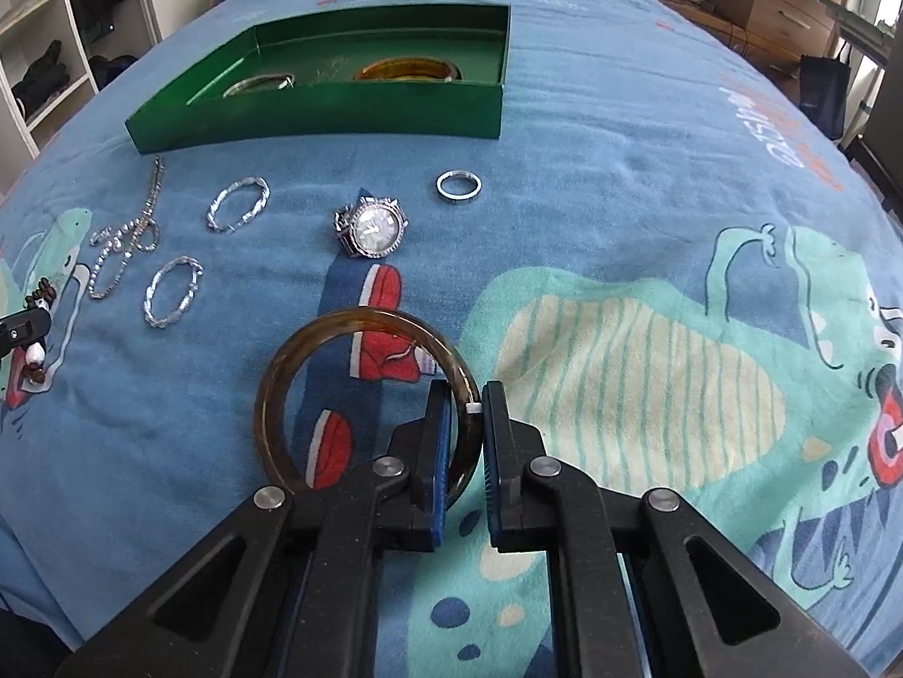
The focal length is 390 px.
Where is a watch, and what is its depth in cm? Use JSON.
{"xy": [369, 226], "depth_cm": 15.7}
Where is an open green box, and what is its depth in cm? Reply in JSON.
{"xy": [313, 120], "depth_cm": 20.3}
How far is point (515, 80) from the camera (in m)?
0.260
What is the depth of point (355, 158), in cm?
19.5
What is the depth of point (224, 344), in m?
0.135
